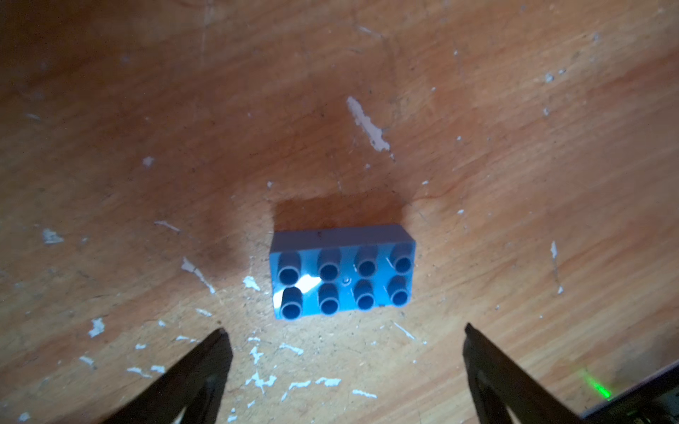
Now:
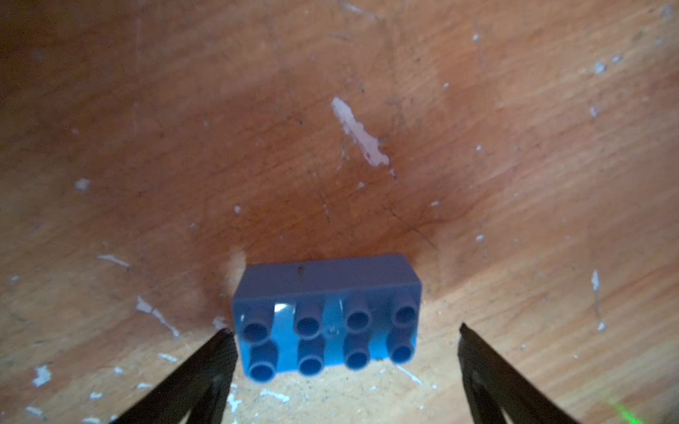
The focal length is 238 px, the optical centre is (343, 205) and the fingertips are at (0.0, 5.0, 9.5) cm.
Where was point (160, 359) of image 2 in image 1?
[197, 314]
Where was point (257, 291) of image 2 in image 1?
[287, 247]
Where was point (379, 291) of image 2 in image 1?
[383, 246]
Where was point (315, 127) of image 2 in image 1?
[334, 119]
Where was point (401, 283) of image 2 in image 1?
[400, 241]
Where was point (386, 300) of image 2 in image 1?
[388, 254]
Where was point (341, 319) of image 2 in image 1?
[353, 269]
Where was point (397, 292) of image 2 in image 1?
[396, 247]
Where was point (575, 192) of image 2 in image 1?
[535, 175]
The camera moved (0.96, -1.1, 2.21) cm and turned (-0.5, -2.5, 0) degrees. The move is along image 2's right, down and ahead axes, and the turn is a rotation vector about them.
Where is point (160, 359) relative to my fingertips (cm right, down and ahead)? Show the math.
Same point in image 1: (197, 314)
Lens distortion: small
With the camera's turn undone = (197, 314) rotated by (0.5, 2.5, 0) degrees = (211, 309)
Disparity in x = 211 - 160 = 51 px
Pixels from centre = 211 - 343 = -132 px
Depth = (focal length · move right - pixels from centre · move ahead) / disparity = (238 · 0.96 - (-132) · 2.21) / 51 = (228.48 - (-291.72)) / 51 = 520.2 / 51 = 10.2 cm
Right of the camera ≈ -7.9 cm
Down from the camera ≈ 6.2 cm
From the fingertips = (right, down, depth) - fingertips = (-7.9, 6.2, 10.2) - (0.0, 5.0, 9.5) = (-7.9, 1.2, 0.7) cm
Between the fingers? no
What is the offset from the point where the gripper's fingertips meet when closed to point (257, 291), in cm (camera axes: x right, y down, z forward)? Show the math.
Same point in image 1: (287, 247)
Lens distortion: small
With the camera's turn undone = (287, 247) rotated by (0.5, 2.5, 0) degrees = (298, 244)
Disparity in y = 244 - 291 = -47 px
Pixels from centre = 244 - 205 = 39 px
Depth = (focal length · move down - pixels from centre · move ahead) / disparity = (238 · (-1.1) - 39 · 2.21) / (-47) = (-261.8 - 86.19) / (-47) = -347.99 / (-47) = 7.4 cm
Right of the camera ≈ -2.7 cm
Down from the camera ≈ 2.5 cm
From the fingertips = (right, down, depth) - fingertips = (-2.7, 2.5, 7.4) - (0.0, 5.0, 9.5) = (-2.7, -2.5, -2.1) cm
Between the fingers? no
